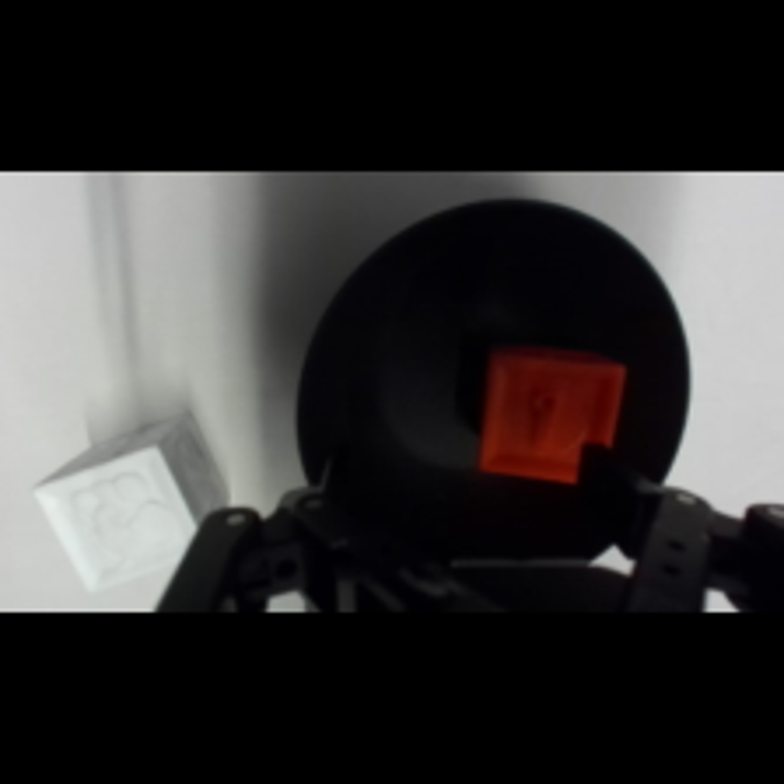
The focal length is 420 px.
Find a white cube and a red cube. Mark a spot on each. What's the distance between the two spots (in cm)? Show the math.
White cube: pixel (131, 505), depth ≈ 18.0 cm
Red cube: pixel (551, 414), depth ≈ 19.5 cm
Gap in the image plane ≈ 18.9 cm
Depth gap = 19.5 - 18.0 = 1.5 cm
Straight-line distance = sqrt(gap in the image plane^2 + depth gap^2) = sqrt(18.9^2 + 1.5^2) = 19.0 cm
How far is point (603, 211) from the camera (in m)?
0.231
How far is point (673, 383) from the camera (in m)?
0.191
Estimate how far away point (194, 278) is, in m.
0.209
